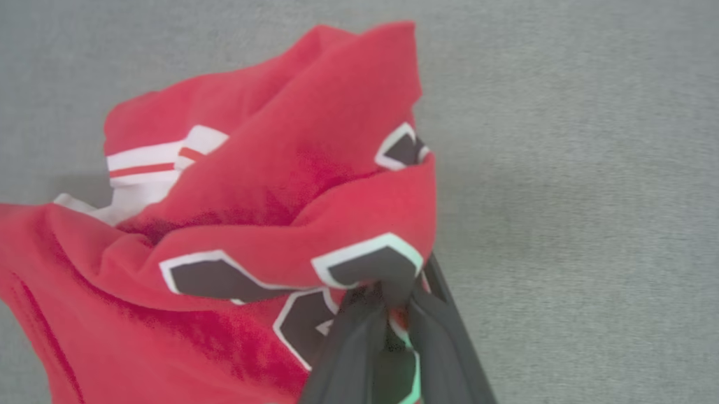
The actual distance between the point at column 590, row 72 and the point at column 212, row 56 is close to 25.2 cm.
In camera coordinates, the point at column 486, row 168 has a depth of 20.9 cm.
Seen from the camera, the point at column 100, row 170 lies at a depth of 22.6 cm.
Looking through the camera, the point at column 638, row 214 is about 19.8 cm away.
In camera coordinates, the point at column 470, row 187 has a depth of 20.8 cm.
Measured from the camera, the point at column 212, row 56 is 23.1 cm away.
